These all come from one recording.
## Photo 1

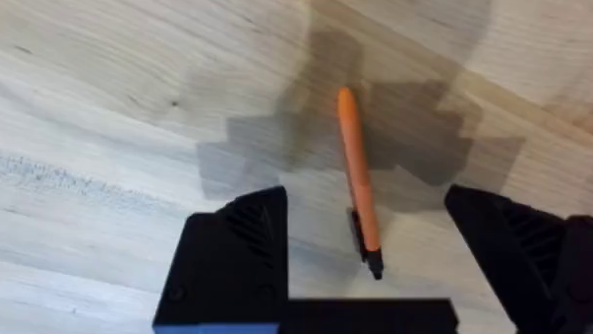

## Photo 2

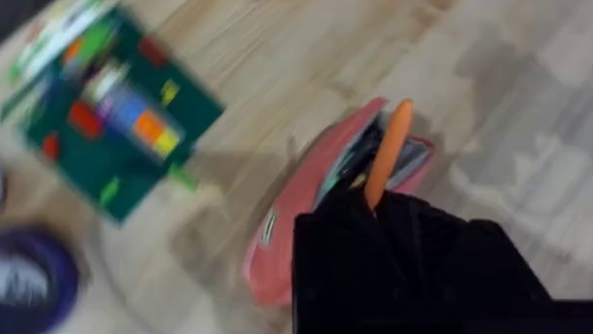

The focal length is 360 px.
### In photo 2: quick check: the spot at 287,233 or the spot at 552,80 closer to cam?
the spot at 287,233

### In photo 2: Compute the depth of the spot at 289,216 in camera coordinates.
about 0.334 metres

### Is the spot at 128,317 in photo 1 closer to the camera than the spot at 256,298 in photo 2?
yep

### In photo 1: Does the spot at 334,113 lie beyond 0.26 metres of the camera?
nope

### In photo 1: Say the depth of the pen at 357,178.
about 0.204 metres

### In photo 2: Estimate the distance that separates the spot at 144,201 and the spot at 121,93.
about 0.117 metres

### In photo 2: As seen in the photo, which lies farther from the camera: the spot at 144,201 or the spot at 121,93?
the spot at 144,201

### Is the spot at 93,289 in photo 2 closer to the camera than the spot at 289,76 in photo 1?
nope

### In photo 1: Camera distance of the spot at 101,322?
about 0.274 metres

